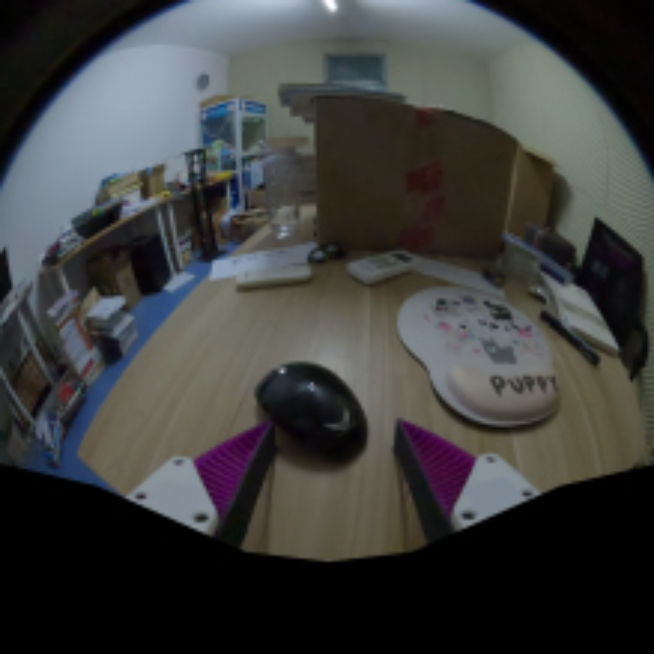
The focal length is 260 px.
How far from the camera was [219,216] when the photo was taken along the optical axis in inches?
102.49

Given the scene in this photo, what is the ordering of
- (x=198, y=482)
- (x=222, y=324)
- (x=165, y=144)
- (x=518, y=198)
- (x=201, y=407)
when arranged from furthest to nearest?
(x=165, y=144) → (x=518, y=198) → (x=222, y=324) → (x=201, y=407) → (x=198, y=482)

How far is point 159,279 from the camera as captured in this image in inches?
75.42

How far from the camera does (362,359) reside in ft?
0.892

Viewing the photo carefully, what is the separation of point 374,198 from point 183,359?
1.366ft

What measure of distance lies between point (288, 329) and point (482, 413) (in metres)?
0.233

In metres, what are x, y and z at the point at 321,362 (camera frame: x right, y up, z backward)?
(-0.006, -0.037, -0.268)

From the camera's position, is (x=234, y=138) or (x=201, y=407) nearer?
(x=201, y=407)

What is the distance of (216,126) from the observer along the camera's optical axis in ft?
7.801

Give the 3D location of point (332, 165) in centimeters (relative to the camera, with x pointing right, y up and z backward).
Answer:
(1.0, 29.0, -40.7)

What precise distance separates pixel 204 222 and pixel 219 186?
626 mm

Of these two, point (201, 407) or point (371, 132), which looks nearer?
point (201, 407)

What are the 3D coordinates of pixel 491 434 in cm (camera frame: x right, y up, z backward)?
(15.0, -9.9, -18.8)

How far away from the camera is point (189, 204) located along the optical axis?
91.94 inches

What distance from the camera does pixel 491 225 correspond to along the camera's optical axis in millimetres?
457

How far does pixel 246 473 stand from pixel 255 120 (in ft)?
13.149

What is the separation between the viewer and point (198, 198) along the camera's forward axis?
2141 mm

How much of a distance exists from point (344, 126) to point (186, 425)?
0.494 metres

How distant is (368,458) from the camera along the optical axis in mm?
184

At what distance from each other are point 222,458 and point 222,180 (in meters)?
3.101

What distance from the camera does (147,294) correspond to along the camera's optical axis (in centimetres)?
191.3

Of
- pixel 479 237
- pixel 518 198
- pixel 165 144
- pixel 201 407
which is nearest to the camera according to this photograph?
pixel 201 407

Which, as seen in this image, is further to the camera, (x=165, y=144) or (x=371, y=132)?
(x=165, y=144)
